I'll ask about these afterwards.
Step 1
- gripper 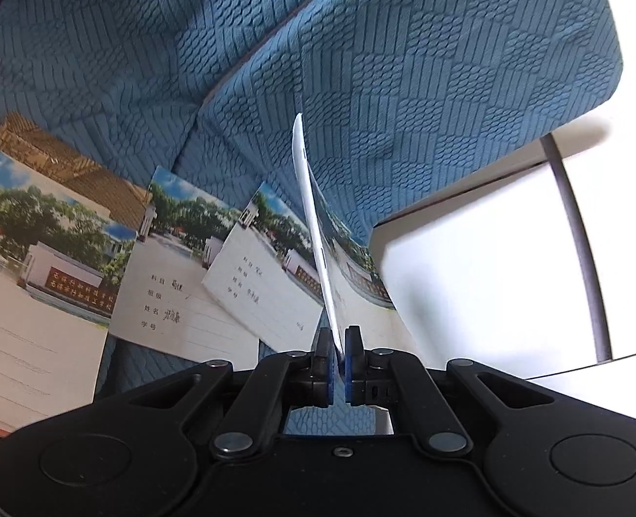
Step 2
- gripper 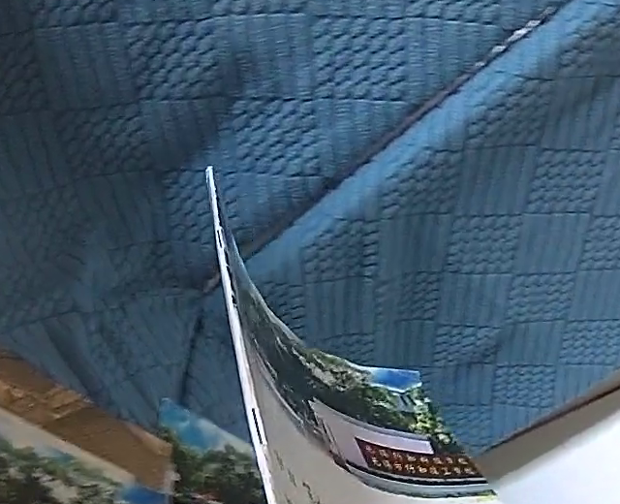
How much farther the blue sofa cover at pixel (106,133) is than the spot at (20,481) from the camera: 188mm.
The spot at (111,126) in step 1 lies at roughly 341mm from the camera.
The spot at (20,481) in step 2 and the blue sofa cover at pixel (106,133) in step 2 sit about 279mm from each other.
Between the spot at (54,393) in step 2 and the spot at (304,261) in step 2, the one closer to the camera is the spot at (54,393) in step 2.
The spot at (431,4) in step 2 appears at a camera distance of 472mm.
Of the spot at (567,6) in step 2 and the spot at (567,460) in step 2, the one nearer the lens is the spot at (567,6) in step 2.
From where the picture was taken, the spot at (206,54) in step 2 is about 493mm away.
